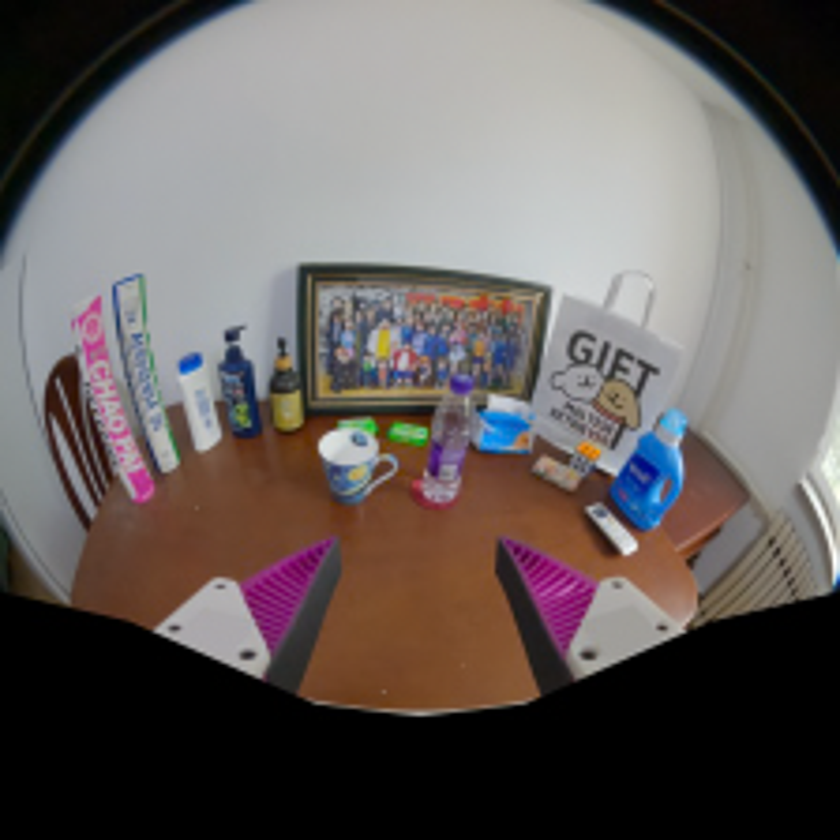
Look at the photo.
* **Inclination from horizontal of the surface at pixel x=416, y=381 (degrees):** 80
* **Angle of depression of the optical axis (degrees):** 33
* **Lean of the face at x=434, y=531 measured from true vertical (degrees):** 90
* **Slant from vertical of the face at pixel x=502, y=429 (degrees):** 22
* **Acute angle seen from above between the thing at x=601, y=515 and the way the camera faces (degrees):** 23
